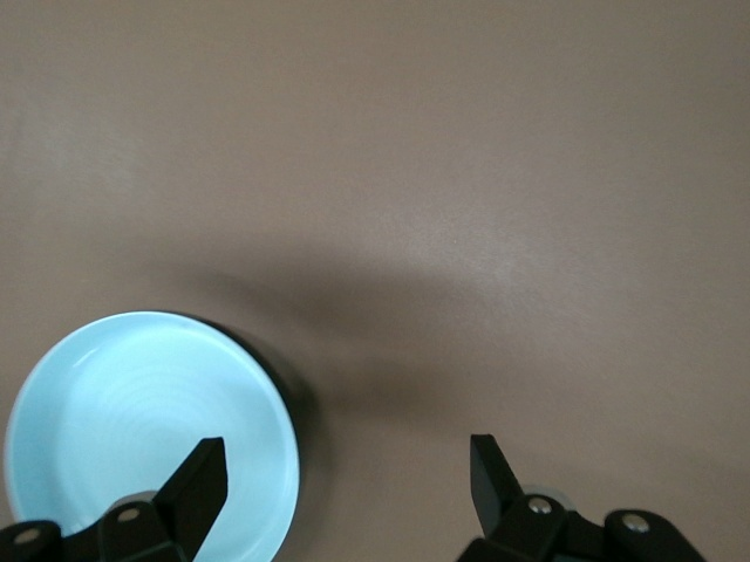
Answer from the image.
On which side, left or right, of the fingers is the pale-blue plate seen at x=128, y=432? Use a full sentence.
Measured against the claw, the pale-blue plate seen at x=128, y=432 lies left.
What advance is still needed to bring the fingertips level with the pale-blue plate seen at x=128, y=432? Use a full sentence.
Along the gripper's pointing direction, the pale-blue plate seen at x=128, y=432 lies ahead of the fingertips by 12.5 cm.
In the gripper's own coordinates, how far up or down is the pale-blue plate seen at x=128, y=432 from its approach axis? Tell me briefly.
Go 5.2 cm down.
